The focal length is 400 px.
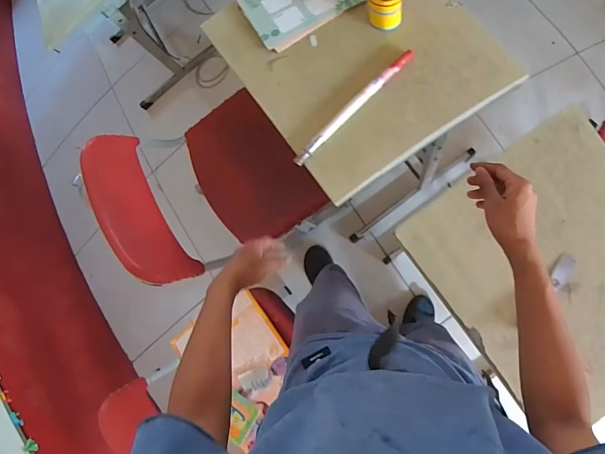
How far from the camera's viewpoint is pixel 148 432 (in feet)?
1.054

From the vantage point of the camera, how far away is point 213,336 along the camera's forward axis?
51.8 centimetres

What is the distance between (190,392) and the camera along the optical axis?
43.9 cm

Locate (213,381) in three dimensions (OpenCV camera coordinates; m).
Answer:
(-0.116, 0.184, 0.464)

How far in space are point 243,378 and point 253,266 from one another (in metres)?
0.609

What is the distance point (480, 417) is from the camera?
32.8cm

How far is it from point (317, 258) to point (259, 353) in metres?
0.505

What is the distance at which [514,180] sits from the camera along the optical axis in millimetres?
453

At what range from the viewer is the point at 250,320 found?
1.125 m

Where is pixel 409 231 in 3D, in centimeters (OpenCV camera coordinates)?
(20.9, 0.7, 77.2)

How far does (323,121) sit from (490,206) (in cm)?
43.3

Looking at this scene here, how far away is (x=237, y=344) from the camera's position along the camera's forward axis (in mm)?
1116

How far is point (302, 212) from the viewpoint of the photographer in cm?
109.6

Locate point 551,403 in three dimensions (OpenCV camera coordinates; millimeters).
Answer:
(267, 187, 343)

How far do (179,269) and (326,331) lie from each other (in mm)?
488

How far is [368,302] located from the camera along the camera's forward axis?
1515mm

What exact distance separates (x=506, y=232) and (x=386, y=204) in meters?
1.029
